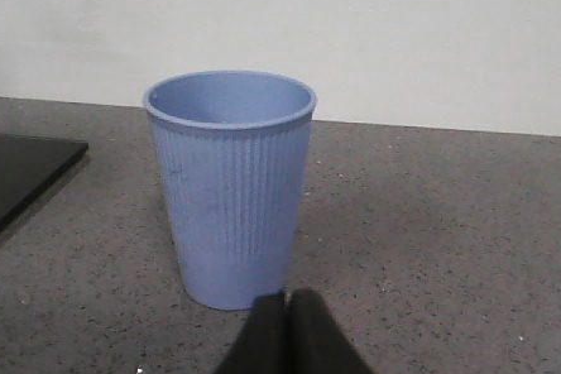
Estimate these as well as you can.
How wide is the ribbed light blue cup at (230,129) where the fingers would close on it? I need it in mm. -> Roughly 64 mm
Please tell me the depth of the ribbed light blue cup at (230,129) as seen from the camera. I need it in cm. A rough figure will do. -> Roughly 26 cm
